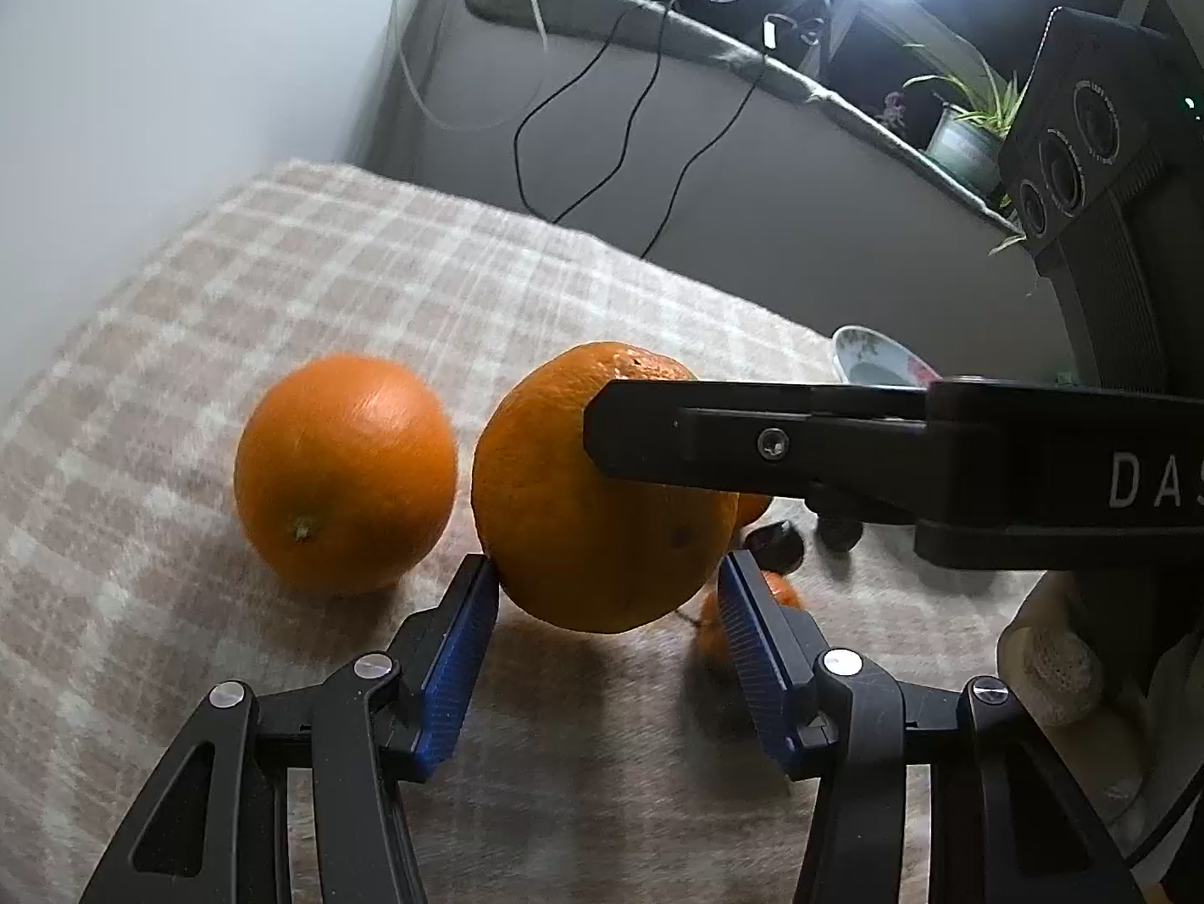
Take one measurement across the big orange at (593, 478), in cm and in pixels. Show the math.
Physical span ≈ 6.7 cm
Edge pixels: (550, 361), (647, 622)
Span in the image = √((647 − 550)² + (622 − 361)²) = 278 px
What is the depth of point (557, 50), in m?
0.47
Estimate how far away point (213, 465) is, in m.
0.14
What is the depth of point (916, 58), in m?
0.95
